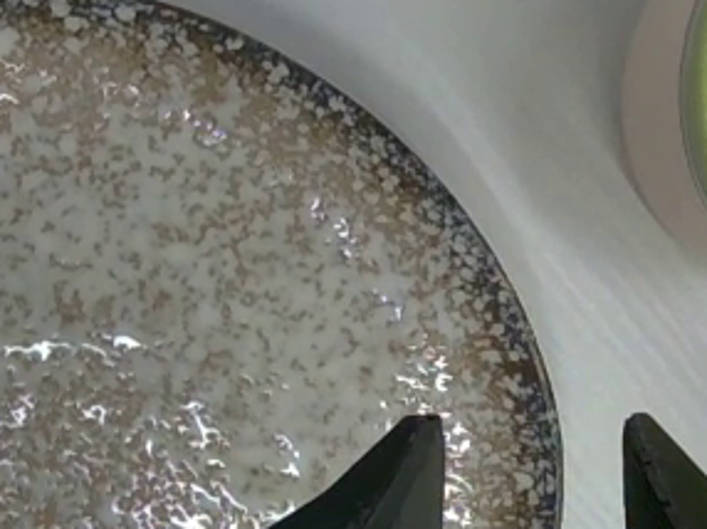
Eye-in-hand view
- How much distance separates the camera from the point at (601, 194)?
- approximately 28.5 centimeters
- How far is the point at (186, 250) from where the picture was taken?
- approximately 27.7 centimeters
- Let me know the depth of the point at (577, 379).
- approximately 29.1 centimeters
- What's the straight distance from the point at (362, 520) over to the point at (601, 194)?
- approximately 20.4 centimeters
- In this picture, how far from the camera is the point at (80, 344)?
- approximately 28.1 centimeters
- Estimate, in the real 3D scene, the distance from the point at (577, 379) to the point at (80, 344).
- approximately 14.4 centimeters
